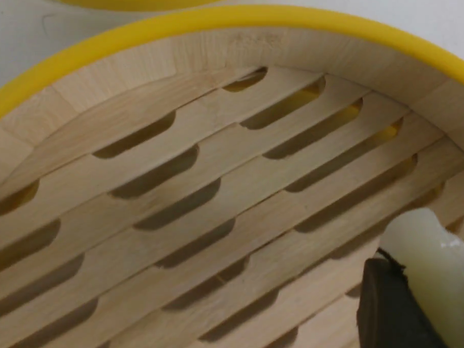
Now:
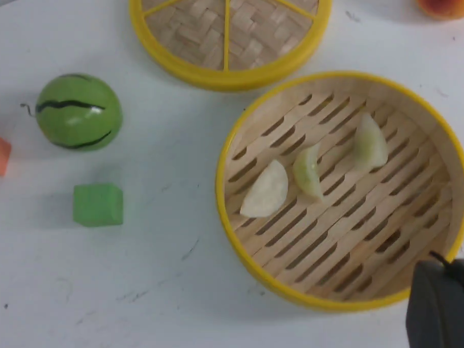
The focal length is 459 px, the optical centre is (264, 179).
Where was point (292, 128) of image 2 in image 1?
[190, 151]
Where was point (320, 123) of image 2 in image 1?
[270, 153]
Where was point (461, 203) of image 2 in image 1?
out of view
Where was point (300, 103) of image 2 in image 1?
[231, 86]
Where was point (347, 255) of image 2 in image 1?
out of view
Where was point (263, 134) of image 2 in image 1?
[100, 151]
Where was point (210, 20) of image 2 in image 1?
out of view
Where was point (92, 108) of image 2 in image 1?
out of view
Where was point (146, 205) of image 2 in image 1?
out of view
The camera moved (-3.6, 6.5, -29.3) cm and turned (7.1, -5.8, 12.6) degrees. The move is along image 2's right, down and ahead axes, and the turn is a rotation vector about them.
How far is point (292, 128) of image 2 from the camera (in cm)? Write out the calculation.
In image 1: (190, 151)
Lens distortion: small
Corrected for the turn = (190, 151) rotated by (-7.1, 5.8, -12.6) degrees = (239, 219)
Shift in y = 219 - 128 = 91 px
Pixels from centre = 219 - 179 = 40 px
Depth = (focal length * move down - pixels from centre * move ahead) / shift = (459 * 6.5 - 40 * (-29.3)) / 91 = (2983.5 - (-1172)) / 91 = 4155.5 / 91 = 45.7 cm
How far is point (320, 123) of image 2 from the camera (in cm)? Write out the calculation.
In image 1: (270, 153)
Lens distortion: small
Corrected for the turn = (270, 153) rotated by (-7.1, 5.8, -12.6) degrees = (317, 204)
Shift in y = 204 - 123 = 81 px
Pixels from centre = 204 - 179 = 25 px
Depth = (focal length * move down - pixels from centre * move ahead) / shift = (459 * 6.5 - 25 * (-29.3)) / 81 = (2983.5 - (-732.5)) / 81 = 3716 / 81 = 45.9 cm
